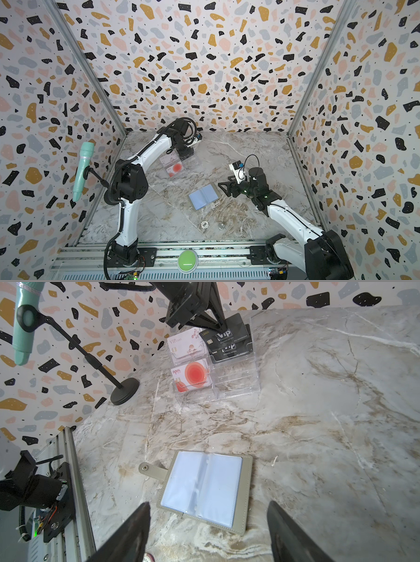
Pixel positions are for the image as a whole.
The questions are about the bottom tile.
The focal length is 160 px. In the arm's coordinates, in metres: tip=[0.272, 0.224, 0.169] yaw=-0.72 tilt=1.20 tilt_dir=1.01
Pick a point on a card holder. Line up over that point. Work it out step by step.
Card holder: pixel (206, 490)
Going straight down, the gripper lands at: (252, 539)
Gap right in the picture ≈ -0.061 m
Gap up in the picture ≈ 0.062 m
Picture right, in the arm's axes = (cos(yaw), sin(yaw)) = (cos(-0.72), sin(-0.72)) = (0.752, -0.659)
Picture up, in the arm's axes = (-sin(yaw), cos(yaw)) = (0.659, 0.752)
Move = gap right × picture right + gap up × picture up = -0.061 × (0.752, -0.659) + 0.062 × (0.659, 0.752) = (-0.005, 0.087) m
New position = tip + move = (0.272, 0.224) + (-0.005, 0.087) = (0.267, 0.311) m
Distance to move = √((-0.005)² + 0.087²) = 0.087 m
Lined up to begin with (within 0.02 m)? 0.087 ≥ 0.02, so no
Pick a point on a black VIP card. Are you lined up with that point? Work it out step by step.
Black VIP card: pixel (226, 334)
Going straight down, the gripper lands at: (252, 539)
Gap right in the picture ≈ 0.021 m (measured in the arm's xy plane; from this camera angle, the point appears left of the landing spot)
Gap up in the picture ≈ 0.291 m
Picture right, in the arm's axes = (cos(yaw), sin(yaw)) = (cos(-0.72), sin(-0.72)) = (0.752, -0.659)
Picture up, in the arm's axes = (-sin(yaw), cos(yaw)) = (0.659, 0.752)
Move = gap right × picture right + gap up × picture up = 0.021 × (0.752, -0.659) + 0.291 × (0.659, 0.752) = (0.208, 0.205) m
New position = tip + move = (0.272, 0.224) + (0.208, 0.205) = (0.480, 0.429) m
Distance to move = √(0.208² + 0.205²) = 0.292 m
Lined up (within 0.02 m)? 0.292 ≥ 0.02, so no
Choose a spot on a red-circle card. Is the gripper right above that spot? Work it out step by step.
Red-circle card: pixel (194, 375)
Going straight down, the gripper lands at: (252, 539)
Gap right in the picture ≈ -0.074 m
Gap up in the picture ≈ 0.288 m
Picture right, in the arm's axes = (cos(yaw), sin(yaw)) = (cos(-0.72), sin(-0.72)) = (0.752, -0.659)
Picture up, in the arm's axes = (-sin(yaw), cos(yaw)) = (0.659, 0.752)
Move = gap right × picture right + gap up × picture up = -0.074 × (0.752, -0.659) + 0.288 × (0.659, 0.752) = (0.134, 0.265) m
New position = tip + move = (0.272, 0.224) + (0.134, 0.265) = (0.406, 0.489) m
Distance to move = √(0.134² + 0.265²) = 0.297 m
Lined up (within 0.02 m)? 0.297 ≥ 0.02, so no
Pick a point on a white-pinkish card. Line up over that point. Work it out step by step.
White-pinkish card: pixel (185, 345)
Going straight down, the gripper lands at: (252, 539)
Gap right in the picture ≈ -0.078 m
Gap up in the picture ≈ 0.339 m
Picture right, in the arm's axes = (cos(yaw), sin(yaw)) = (cos(-0.72), sin(-0.72)) = (0.752, -0.659)
Picture up, in the arm's axes = (-sin(yaw), cos(yaw)) = (0.659, 0.752)
Move = gap right × picture right + gap up × picture up = -0.078 × (0.752, -0.659) + 0.339 × (0.659, 0.752) = (0.165, 0.306) m
New position = tip + move = (0.272, 0.224) + (0.165, 0.306) = (0.437, 0.530) m
Distance to move = √(0.165² + 0.306²) = 0.348 m
Lined up to begin with (within 0.02 m)? 0.348 ≥ 0.02, so no
